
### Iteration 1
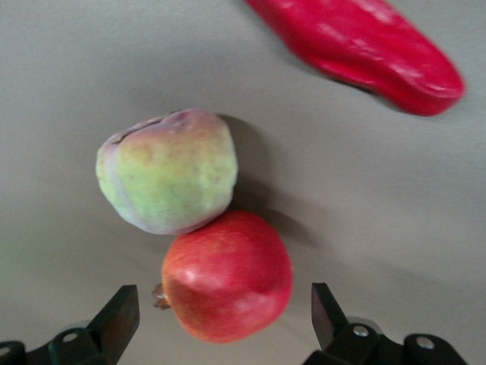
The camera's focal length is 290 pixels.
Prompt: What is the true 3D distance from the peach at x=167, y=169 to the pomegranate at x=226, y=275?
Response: About 0.063 m.

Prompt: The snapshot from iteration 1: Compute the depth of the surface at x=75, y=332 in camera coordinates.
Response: About 0.108 m.


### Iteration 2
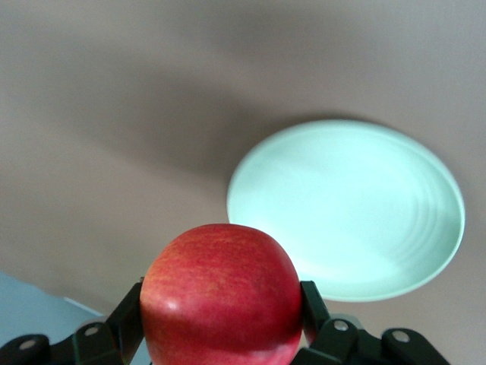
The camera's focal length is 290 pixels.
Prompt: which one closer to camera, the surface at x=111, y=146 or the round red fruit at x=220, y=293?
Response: The round red fruit at x=220, y=293.

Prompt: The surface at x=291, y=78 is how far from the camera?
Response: About 0.253 m.

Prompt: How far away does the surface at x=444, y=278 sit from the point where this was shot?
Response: About 0.316 m.

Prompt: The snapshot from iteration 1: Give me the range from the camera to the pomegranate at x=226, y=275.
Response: About 0.154 m.


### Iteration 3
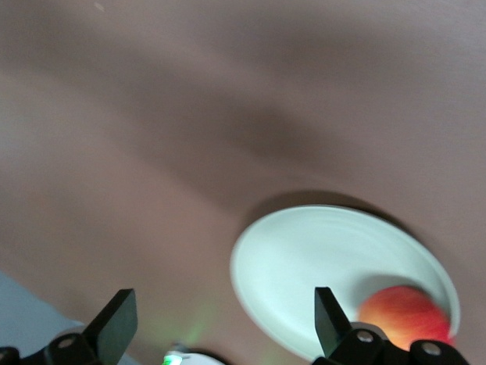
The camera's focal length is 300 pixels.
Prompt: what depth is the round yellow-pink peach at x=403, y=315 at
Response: About 0.252 m.

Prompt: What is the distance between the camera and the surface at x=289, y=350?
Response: About 0.426 m.

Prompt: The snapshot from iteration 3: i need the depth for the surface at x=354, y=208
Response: About 0.287 m.

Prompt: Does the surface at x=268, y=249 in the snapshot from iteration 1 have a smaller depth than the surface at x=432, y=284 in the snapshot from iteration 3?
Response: Yes.


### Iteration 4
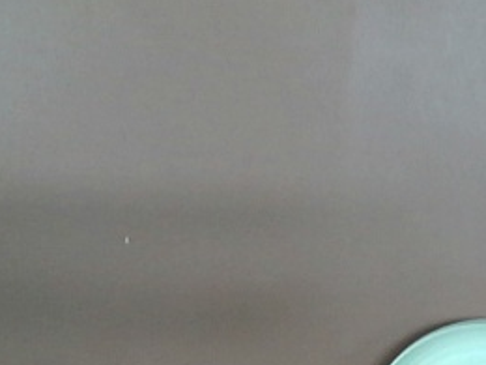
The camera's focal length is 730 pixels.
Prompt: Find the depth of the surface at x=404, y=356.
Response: About 0.647 m.

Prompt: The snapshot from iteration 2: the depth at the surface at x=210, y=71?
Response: About 0.272 m.

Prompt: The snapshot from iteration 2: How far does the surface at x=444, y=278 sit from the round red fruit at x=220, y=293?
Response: About 0.310 m.

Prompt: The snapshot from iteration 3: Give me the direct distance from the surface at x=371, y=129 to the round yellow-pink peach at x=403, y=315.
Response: About 0.159 m.

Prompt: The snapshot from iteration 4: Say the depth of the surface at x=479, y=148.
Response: About 0.633 m.

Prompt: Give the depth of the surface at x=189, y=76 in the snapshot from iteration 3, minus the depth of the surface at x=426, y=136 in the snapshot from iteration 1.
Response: 0.139 m.

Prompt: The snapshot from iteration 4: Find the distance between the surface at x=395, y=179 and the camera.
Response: About 0.651 m.

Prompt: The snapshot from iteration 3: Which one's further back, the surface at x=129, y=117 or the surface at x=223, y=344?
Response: The surface at x=223, y=344.

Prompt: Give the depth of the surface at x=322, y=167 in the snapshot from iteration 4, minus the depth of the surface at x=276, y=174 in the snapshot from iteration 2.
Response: 0.364 m.

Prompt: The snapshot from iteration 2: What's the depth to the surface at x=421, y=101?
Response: About 0.232 m.

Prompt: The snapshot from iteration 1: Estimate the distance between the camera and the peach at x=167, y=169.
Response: About 0.140 m.

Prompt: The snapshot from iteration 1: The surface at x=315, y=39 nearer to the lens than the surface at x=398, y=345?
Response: No.

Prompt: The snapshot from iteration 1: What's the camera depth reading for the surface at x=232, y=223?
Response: About 0.172 m.

